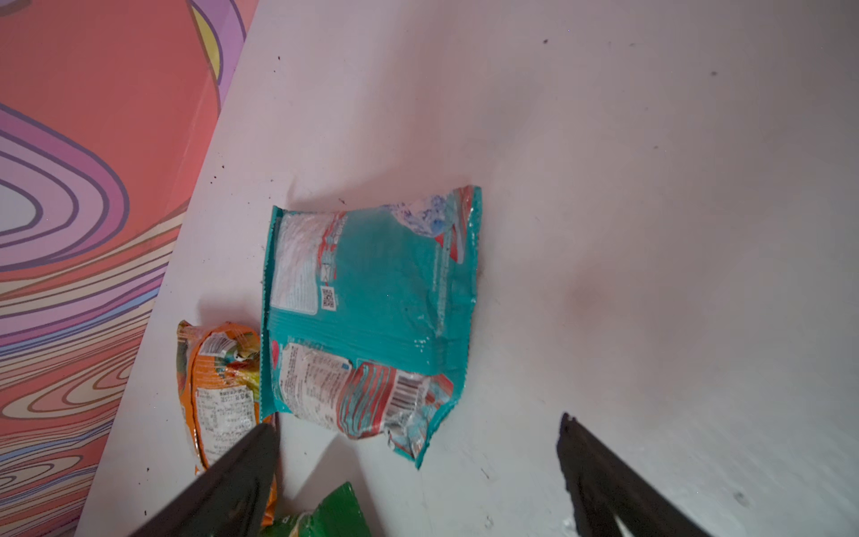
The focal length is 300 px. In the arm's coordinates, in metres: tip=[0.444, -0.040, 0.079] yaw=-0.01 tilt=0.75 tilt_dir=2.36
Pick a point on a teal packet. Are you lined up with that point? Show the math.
Teal packet: at (371, 280)
Where the gripper would land if lowered vertically: (482, 378)
Offset right in the image ≈ -0.043 m
Offset up in the image ≈ 0.047 m
Image right, in the arm's axes = (cos(yaw), sin(yaw)) = (cos(-0.01), sin(-0.01)) = (1.000, -0.010)
Image up, in the arm's axes = (-sin(yaw), cos(yaw)) = (0.010, 1.000)
Move = offset right × image right + offset up × image up = -0.043 × (1.000, -0.010) + 0.047 × (0.010, 1.000) = (-0.043, 0.047) m
Target = tip + move = (0.444, -0.040) + (-0.043, 0.047) = (0.401, 0.007) m
Distance to move = √((-0.043)² + 0.047²) = 0.064 m
Lined up (within 0.02 m)? 0.064 ≥ 0.02, so no
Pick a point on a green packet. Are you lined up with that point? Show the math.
Green packet: at (335, 519)
Where the gripper would land if lowered vertically: (482, 378)
Offset right in the image ≈ -0.076 m
Offset up in the image ≈ -0.079 m
Image right, in the arm's axes = (cos(yaw), sin(yaw)) = (cos(-0.01), sin(-0.01)) = (1.000, -0.010)
Image up, in the arm's axes = (-sin(yaw), cos(yaw)) = (0.010, 1.000)
Move = offset right × image right + offset up × image up = -0.076 × (1.000, -0.010) + (-0.079) × (0.010, 1.000) = (-0.077, -0.078) m
Target = tip + move = (0.444, -0.040) + (-0.077, -0.078) = (0.367, -0.118) m
Distance to move = √((-0.077)² + (-0.078)²) = 0.110 m
Lined up (within 0.02 m)? 0.110 ≥ 0.02, so no
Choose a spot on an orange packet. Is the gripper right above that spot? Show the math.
Orange packet: at (216, 351)
Where the gripper would land if lowered vertically: (482, 378)
Offset right in the image ≈ -0.188 m
Offset up in the image ≈ -0.003 m
Image right, in the arm's axes = (cos(yaw), sin(yaw)) = (cos(-0.01), sin(-0.01)) = (1.000, -0.010)
Image up, in the arm's axes = (-sin(yaw), cos(yaw)) = (0.010, 1.000)
Move = offset right × image right + offset up × image up = -0.188 × (1.000, -0.010) + (-0.003) × (0.010, 1.000) = (-0.188, -0.001) m
Target = tip + move = (0.444, -0.040) + (-0.188, -0.001) = (0.256, -0.041) m
Distance to move = √((-0.188)² + (-0.001)²) = 0.188 m
Lined up (within 0.02 m)? 0.188 ≥ 0.02, so no
